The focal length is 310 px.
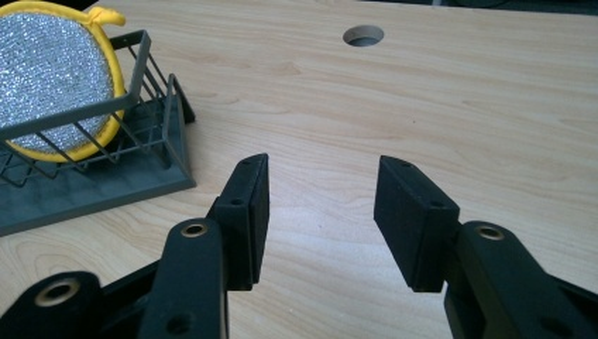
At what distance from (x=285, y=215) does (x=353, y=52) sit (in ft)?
0.718

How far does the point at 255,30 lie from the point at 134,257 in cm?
32.8

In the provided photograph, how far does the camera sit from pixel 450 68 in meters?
0.315

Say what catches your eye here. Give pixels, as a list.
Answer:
- dark wire basket [151, 78]

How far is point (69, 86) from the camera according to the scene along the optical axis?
228mm

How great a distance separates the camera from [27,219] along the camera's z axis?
26.4 centimetres

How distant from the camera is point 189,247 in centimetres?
6.3

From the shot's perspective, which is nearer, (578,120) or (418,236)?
(418,236)

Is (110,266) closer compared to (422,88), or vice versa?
(110,266)

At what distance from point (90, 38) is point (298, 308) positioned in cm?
24.2

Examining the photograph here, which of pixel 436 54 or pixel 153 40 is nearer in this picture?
pixel 436 54

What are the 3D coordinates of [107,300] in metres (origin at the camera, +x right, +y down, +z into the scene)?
(-0.038, 0.026, 0.061)

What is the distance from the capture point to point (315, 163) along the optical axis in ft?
0.882

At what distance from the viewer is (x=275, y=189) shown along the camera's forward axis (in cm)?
25.9

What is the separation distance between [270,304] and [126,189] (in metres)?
0.161

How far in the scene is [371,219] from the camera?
0.230m

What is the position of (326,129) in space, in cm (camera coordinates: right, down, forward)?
(2.7, -3.8, 29.1)

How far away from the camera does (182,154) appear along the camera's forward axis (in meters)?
0.268
